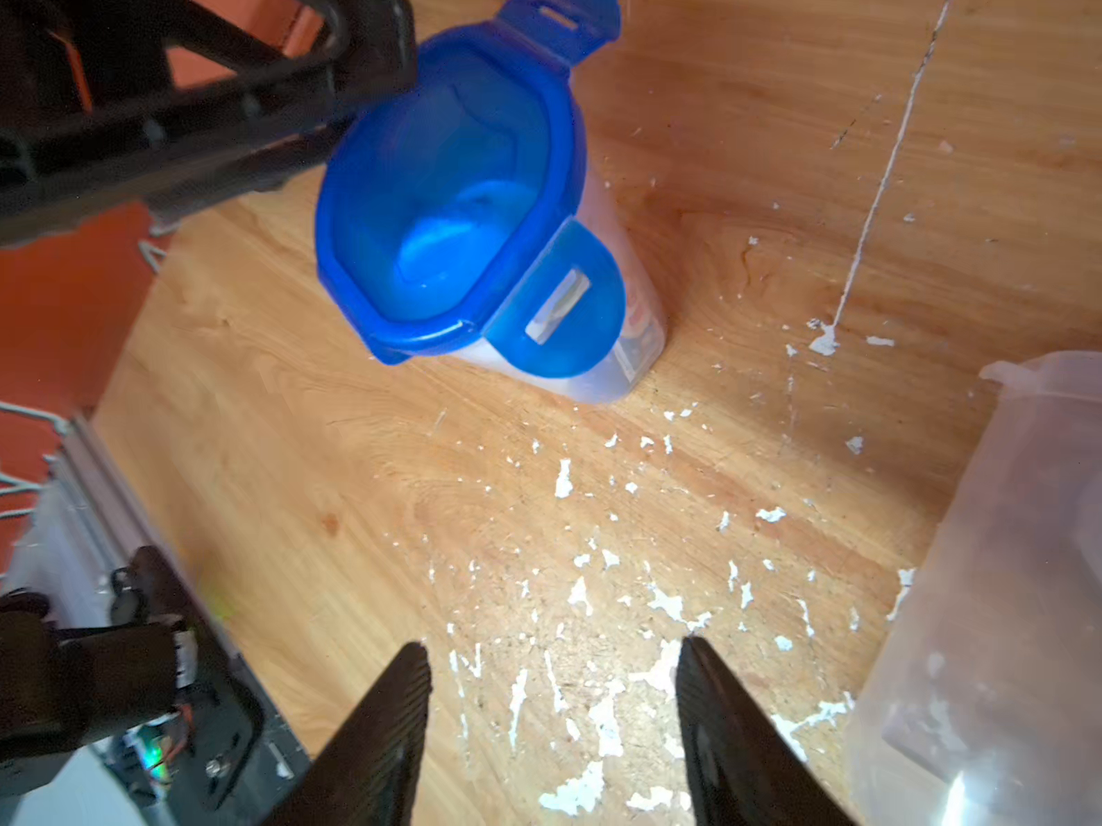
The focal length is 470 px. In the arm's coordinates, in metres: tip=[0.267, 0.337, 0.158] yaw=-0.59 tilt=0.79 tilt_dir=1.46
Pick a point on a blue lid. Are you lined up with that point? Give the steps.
Blue lid: at (452, 186)
Spot straight below the gripper: (686, 579)
Offset right in the picture: about -0.027 m
Offset up in the picture: about 0.107 m
Picture right, in the arm's axes = (cos(yaw), sin(yaw)) = (cos(-0.59), sin(-0.59)) = (0.831, -0.556)
Picture up, in the arm's axes = (-sin(yaw), cos(yaw)) = (0.556, 0.831)
Move = offset right * picture right + offset up * picture up = -0.027 * (0.831, -0.556) + 0.107 * (0.556, 0.831) = (0.037, 0.104) m
Target = tip + move = (0.267, 0.337) + (0.037, 0.104) = (0.304, 0.441) m
Length of the move = sqrt(0.037^2 + 0.104^2) = 0.110 m
Lined up (within 0.02 m)? 0.110 >= 0.02, so no
